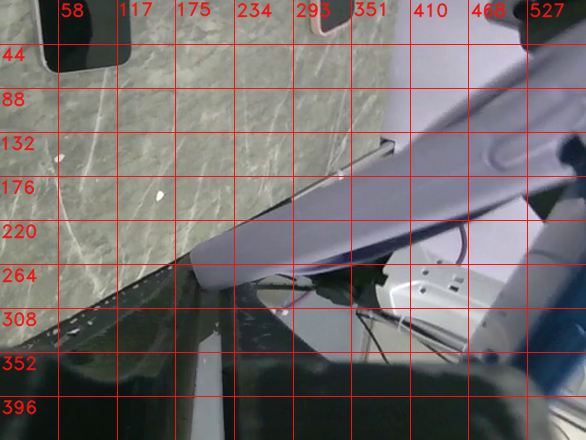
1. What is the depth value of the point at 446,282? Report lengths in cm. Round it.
49 centimeters
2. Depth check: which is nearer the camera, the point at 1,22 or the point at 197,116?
The point at 1,22
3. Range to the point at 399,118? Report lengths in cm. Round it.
78 centimeters
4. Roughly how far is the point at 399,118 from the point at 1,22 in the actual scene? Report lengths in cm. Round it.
61 centimeters
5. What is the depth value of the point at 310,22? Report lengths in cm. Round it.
53 centimeters
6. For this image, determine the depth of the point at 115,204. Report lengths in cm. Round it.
39 centimeters
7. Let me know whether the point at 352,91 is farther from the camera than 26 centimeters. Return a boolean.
True
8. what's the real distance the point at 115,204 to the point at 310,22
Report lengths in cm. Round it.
29 centimeters
